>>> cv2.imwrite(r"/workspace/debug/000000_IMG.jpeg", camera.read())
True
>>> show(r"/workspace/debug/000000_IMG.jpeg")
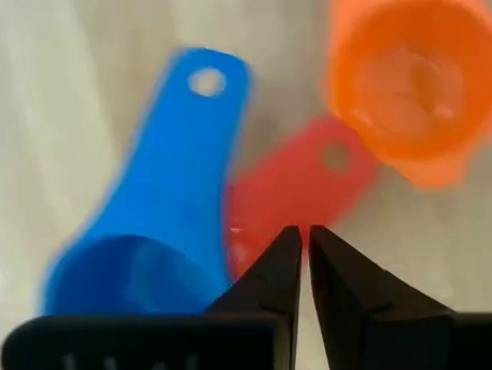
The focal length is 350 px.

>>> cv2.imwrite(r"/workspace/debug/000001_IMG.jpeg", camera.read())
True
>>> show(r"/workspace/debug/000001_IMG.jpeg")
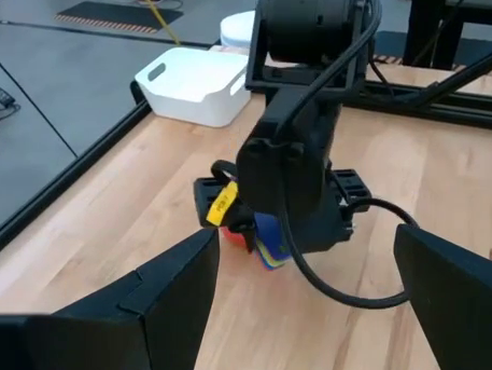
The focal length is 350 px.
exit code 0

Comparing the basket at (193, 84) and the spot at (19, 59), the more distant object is the spot at (19, 59).
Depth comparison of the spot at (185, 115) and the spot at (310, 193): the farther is the spot at (185, 115).
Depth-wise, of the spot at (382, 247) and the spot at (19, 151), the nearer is the spot at (382, 247).
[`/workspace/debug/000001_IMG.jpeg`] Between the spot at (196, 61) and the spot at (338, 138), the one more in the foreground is the spot at (338, 138).
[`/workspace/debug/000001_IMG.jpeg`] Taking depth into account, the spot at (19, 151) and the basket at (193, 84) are 76.3 in apart.
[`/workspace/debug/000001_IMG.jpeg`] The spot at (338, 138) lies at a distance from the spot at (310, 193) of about 15.9 in.
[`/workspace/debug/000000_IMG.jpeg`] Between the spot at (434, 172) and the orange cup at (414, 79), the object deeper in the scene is the orange cup at (414, 79).
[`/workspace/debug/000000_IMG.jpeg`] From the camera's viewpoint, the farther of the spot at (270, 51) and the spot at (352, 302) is the spot at (270, 51).
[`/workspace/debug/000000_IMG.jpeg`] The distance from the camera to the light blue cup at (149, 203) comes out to 4.7 in.
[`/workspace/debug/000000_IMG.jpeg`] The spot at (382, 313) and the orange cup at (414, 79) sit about 4.3 in from each other.
